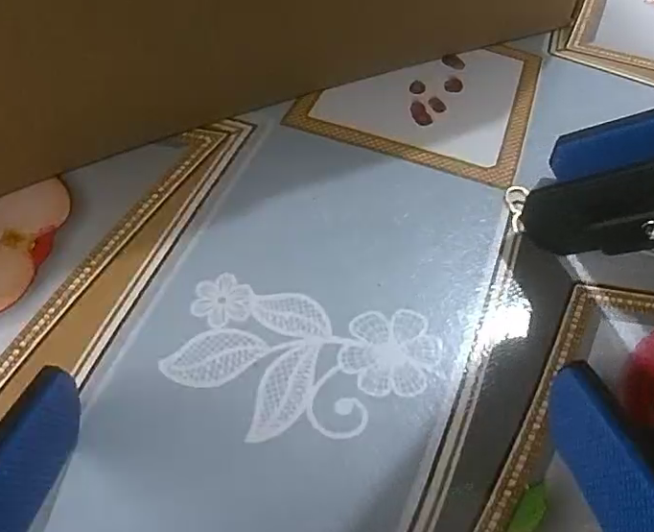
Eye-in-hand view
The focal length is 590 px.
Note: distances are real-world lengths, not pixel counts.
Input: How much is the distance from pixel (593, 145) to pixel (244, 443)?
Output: 0.105 m
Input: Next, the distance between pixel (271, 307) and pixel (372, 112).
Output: 0.067 m
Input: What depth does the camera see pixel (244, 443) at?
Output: 0.111 m
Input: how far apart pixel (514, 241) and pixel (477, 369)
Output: 0.036 m
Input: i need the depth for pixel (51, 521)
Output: 0.100 m
